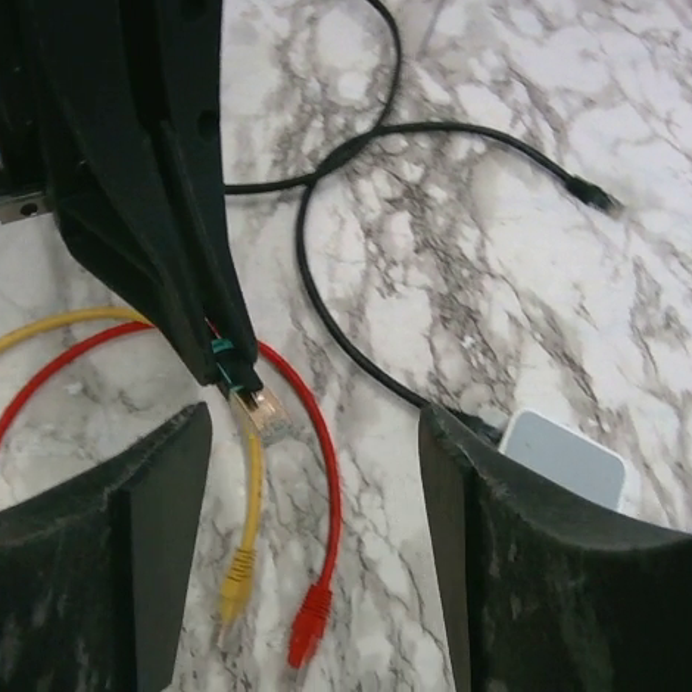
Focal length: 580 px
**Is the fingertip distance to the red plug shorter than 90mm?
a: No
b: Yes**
a: No

